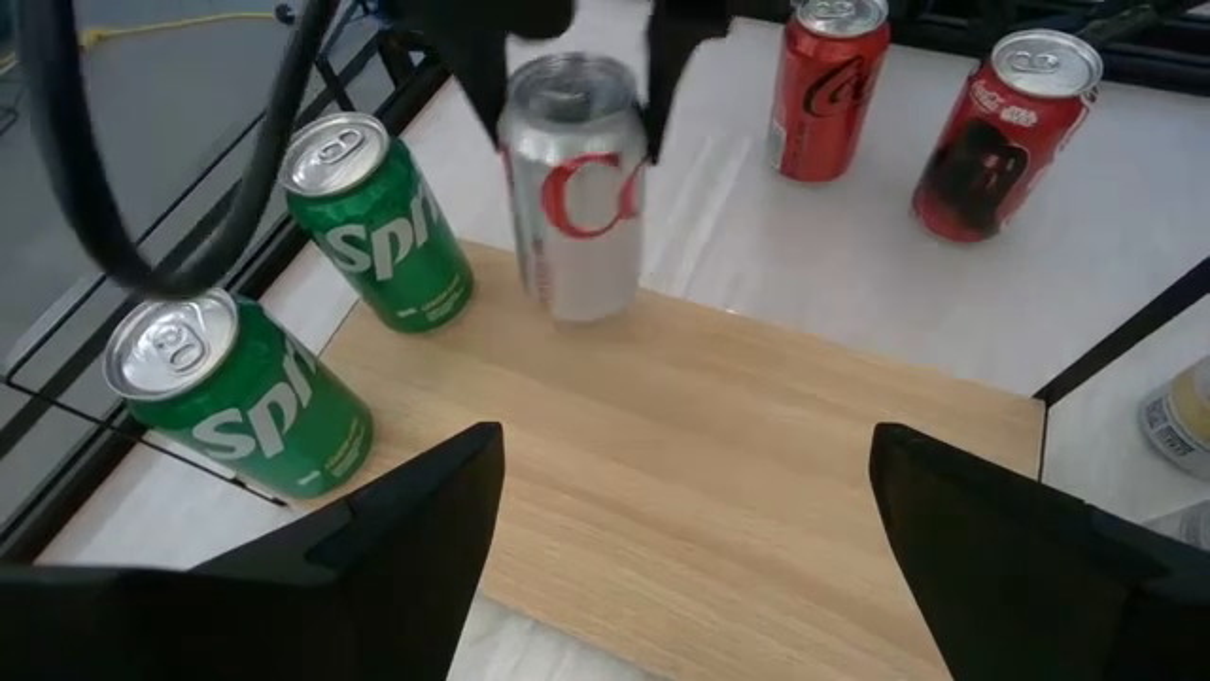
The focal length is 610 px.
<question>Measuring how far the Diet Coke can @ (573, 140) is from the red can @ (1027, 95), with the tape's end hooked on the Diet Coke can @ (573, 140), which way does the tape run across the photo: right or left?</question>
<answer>right</answer>
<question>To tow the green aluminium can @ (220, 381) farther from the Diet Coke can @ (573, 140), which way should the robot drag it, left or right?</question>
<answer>left</answer>
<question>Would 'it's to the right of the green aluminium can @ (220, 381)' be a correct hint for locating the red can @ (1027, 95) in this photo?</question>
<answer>yes</answer>
